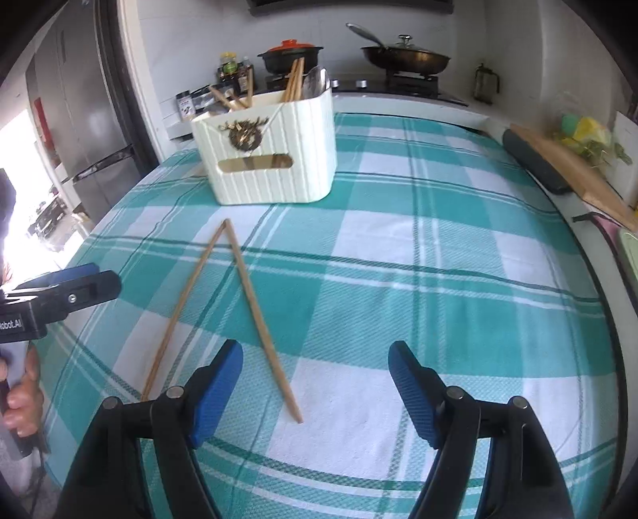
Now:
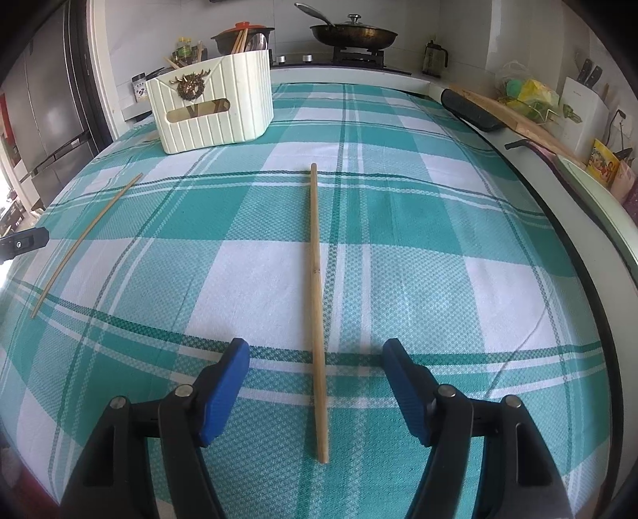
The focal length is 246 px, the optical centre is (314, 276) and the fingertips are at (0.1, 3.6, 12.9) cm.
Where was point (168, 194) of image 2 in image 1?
[227, 271]
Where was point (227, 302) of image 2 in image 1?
[307, 431]
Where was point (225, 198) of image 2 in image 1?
[295, 293]
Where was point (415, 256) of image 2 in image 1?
[482, 386]
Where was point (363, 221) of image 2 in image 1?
[441, 342]
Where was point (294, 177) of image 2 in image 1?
[370, 272]
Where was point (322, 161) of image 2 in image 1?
[397, 247]
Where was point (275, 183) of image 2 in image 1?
[350, 279]
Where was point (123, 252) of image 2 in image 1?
[184, 343]
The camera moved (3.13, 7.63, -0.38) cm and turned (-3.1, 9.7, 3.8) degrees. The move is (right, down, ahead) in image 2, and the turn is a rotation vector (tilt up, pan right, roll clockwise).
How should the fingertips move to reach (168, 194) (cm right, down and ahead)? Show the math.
Match in image 1: (227, 271)
Lens distortion: too large to triangulate
Depth ≈ 21.5 cm
Right of the camera ≈ -15.4 cm
Down from the camera ≈ -8.6 cm
Offset = (right, down, depth) - fingertips = (-15.4, -8.6, 21.5) - (0.1, 3.6, 12.9) = (-15.5, -12.2, 8.6) cm
Between the fingers? no
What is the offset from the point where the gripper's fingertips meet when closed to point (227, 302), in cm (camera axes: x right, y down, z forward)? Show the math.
Match in image 1: (307, 431)
Lens distortion: too large to triangulate
Depth ≈ 14.0 cm
Right of the camera ≈ -5.2 cm
Down from the camera ≈ 1.6 cm
Offset = (right, down, depth) - fingertips = (-5.2, 1.6, 14.0) - (0.1, 3.6, 12.9) = (-5.3, -2.0, 1.1) cm
Between the fingers? no
